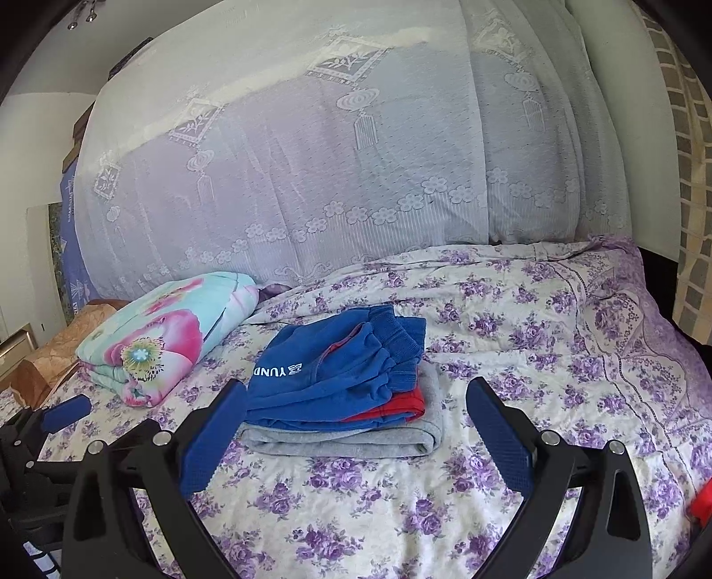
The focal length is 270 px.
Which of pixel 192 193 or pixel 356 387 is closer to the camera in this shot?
pixel 356 387

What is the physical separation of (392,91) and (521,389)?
0.624 meters

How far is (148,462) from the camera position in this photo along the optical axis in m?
0.052

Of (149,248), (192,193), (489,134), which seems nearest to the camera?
(489,134)

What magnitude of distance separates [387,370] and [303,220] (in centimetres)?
45.2

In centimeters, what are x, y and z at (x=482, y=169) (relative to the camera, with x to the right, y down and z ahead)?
(25.2, -27.2, 46.6)

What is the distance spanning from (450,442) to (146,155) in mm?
1042

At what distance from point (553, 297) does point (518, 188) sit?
0.239m

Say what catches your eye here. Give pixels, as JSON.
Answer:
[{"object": "brick-patterned curtain", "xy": [684, 201]}]

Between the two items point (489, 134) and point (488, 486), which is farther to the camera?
point (489, 134)

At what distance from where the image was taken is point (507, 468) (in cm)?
7.0

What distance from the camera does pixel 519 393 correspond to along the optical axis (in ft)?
1.120

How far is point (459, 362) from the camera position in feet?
1.369

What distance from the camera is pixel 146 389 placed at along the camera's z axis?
34.8 cm

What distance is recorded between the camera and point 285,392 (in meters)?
0.300

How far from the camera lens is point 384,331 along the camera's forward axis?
1.093 ft

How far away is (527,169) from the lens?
447 mm

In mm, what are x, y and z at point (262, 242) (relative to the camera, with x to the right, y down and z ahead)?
(-245, -156, 659)
